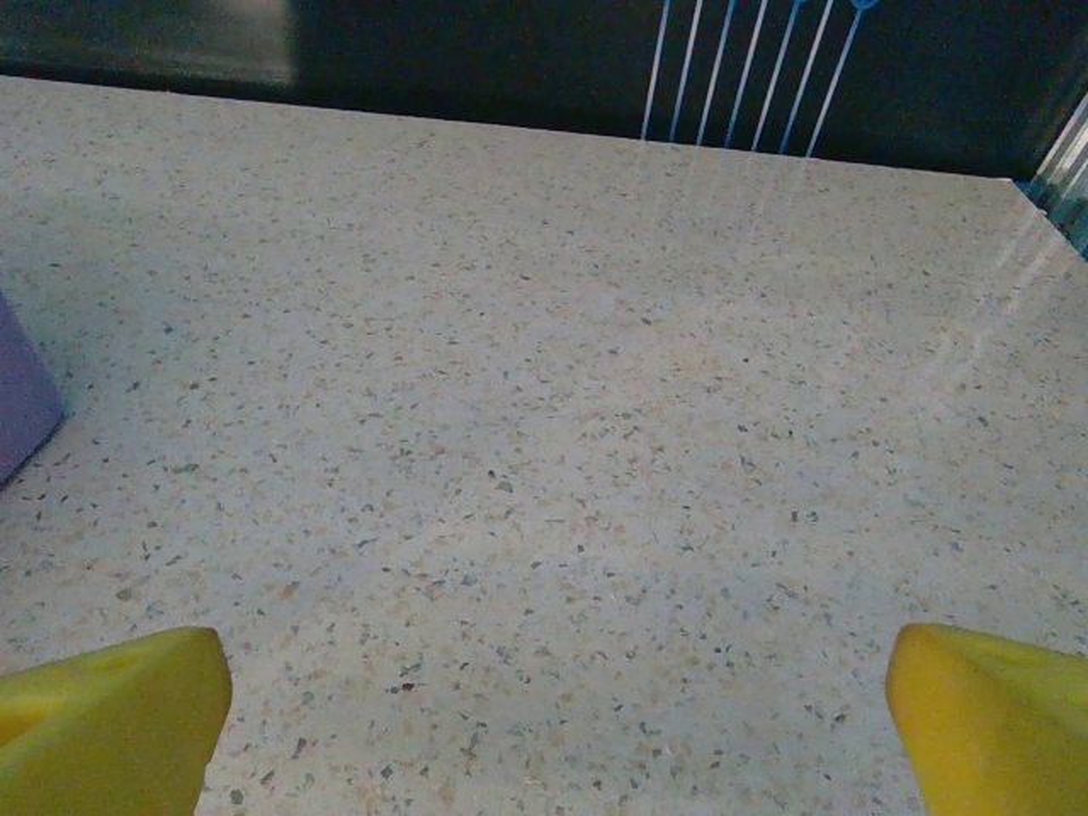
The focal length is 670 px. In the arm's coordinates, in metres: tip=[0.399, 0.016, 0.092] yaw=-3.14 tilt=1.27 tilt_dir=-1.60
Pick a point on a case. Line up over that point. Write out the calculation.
Case: pixel (21, 408)
Going straight down, the gripper lands: below the image
Gap right in the image ≈ -0.156 m
Gap up in the image ≈ 0.102 m
Image right, in the arm's axes = (cos(yaw), sin(yaw)) = (cos(-3.14), sin(-3.14)) = (-1.000, -0.002)
Image up, in the arm's axes = (-sin(yaw), cos(yaw)) = (0.002, -1.000)
Move = gap right × image right + gap up × image up = -0.156 × (-1.000, -0.002) + 0.102 × (0.002, -1.000) = (0.156, -0.102) m
Goal = tip + move = (0.399, 0.016) + (0.156, -0.102) = (0.555, -0.086) m
Distance to move = √(0.156² + (-0.102)²) = 0.186 m
Lined up before moving (within 0.02 m)? 0.186 ≥ 0.02, so no
